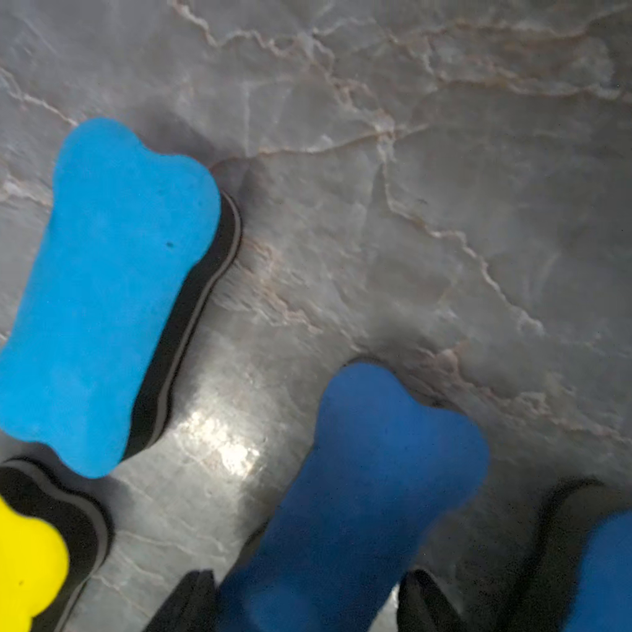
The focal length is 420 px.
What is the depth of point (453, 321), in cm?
10.3
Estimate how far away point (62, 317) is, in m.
0.09
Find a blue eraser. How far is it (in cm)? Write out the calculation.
Location: (140, 236)
Edges: (47, 445), (166, 155)
Apparent size = sqrt((166 - 47)**2 + (445 - 155)**2) = 313 px
True size ~ 6.7 cm
Depth = focal length * true size / apparent size = 420 * 6.7 / 313 = 9.0 cm
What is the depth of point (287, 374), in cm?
10.9
